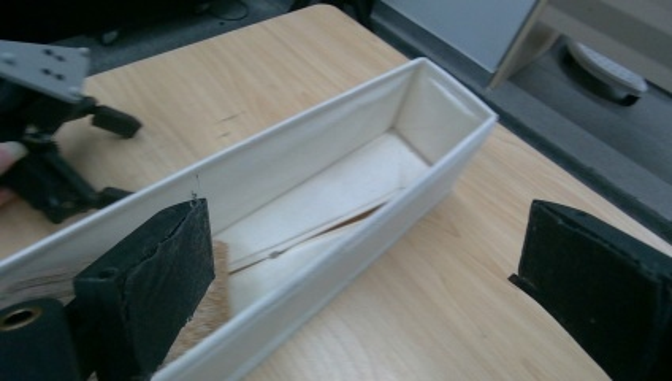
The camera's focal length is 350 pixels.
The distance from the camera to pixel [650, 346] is sixty-one millimetres.
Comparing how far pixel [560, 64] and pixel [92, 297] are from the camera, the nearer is pixel [92, 297].
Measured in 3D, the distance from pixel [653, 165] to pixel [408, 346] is one thousand five hundred eighty-nine millimetres.
